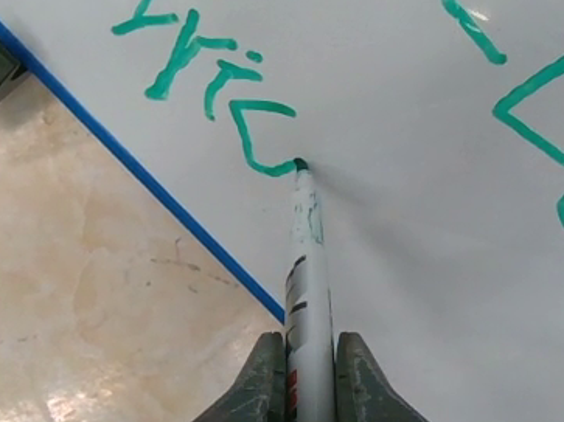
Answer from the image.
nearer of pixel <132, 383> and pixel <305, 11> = pixel <305, 11>
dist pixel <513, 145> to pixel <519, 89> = 0.6 in
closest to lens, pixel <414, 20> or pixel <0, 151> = pixel <414, 20>
